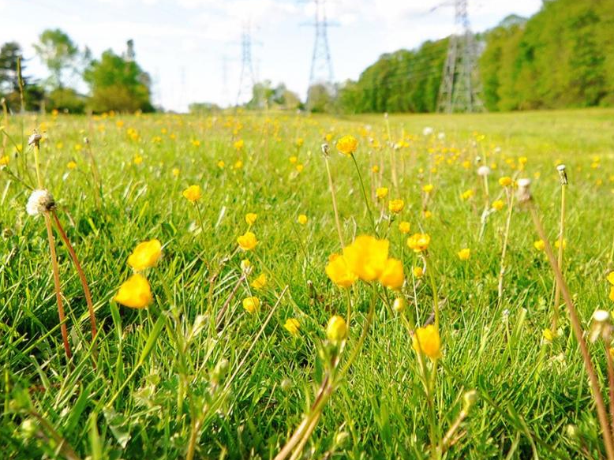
What's the straight distance from the brown stem near <57, 286> over to the surface at <529, 282>?
55.2 centimeters.
How far is the brown stem near <57, 286> from me, looking through this camera?
60.5 centimeters.
I want to know how far the surface at <31, 288> is from the surface at <65, 386>.
12.3 centimeters.
How far off is the surface at <552, 368> from whoever took this picture?
61.8 centimeters.
Say whether the surface at <31, 288> is located less than 50 centimeters from the camera that shot this.
Nope.
Check: the surface at <529, 282> nearer than 200 centimeters to camera?
Yep.
Camera-to-surface at <65, 386> range?
59.5 centimeters.
